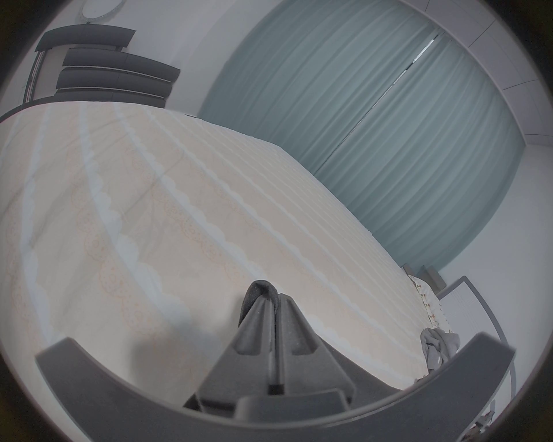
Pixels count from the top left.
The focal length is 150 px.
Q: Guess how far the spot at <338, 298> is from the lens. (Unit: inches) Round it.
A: Approximately 8 in
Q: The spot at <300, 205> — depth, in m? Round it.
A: Approximately 0.37 m
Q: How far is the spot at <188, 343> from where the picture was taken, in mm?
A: Approximately 68 mm
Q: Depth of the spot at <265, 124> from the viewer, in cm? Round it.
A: Approximately 130 cm
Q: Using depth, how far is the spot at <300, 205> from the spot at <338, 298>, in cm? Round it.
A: Approximately 23 cm
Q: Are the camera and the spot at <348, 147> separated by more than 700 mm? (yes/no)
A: Yes
